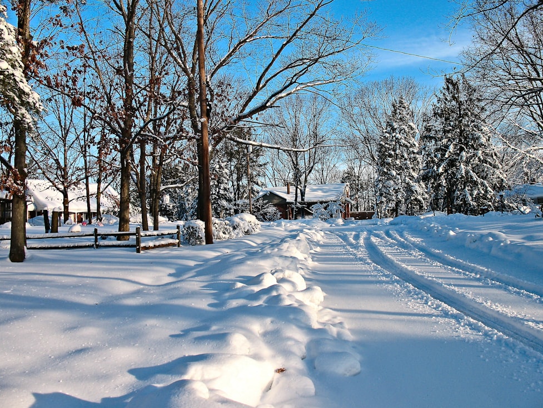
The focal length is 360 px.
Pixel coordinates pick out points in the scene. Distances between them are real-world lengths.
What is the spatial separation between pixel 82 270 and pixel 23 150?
11.7 ft

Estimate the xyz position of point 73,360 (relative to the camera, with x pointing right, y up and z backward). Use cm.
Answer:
(-187, -147, -343)

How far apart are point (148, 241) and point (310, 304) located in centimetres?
788

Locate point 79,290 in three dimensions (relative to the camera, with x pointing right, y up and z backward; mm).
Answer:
(-3064, -1382, -5798)

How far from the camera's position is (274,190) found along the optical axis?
53029 mm

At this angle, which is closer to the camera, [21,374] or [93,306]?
[21,374]

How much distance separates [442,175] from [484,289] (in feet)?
102

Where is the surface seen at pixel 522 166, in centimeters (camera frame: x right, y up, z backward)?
(1327, 197, -1913)

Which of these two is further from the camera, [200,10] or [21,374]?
[200,10]

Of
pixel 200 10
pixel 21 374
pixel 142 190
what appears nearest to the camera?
pixel 21 374

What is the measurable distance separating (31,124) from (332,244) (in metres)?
11.0

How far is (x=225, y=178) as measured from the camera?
1571 inches

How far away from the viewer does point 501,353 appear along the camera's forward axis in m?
3.80

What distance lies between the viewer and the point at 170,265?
8.56m

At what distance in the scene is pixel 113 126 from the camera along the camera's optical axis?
45.7 feet

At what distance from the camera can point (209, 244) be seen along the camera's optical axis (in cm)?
1241

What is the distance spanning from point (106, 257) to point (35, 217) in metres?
36.7

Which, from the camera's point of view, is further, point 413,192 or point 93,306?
point 413,192

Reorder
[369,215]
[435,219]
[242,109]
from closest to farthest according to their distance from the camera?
1. [242,109]
2. [435,219]
3. [369,215]

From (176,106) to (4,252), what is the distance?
7.41 metres

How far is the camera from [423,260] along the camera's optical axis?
9.46 m

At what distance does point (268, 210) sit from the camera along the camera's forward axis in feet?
135

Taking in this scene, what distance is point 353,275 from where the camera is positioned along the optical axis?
801cm
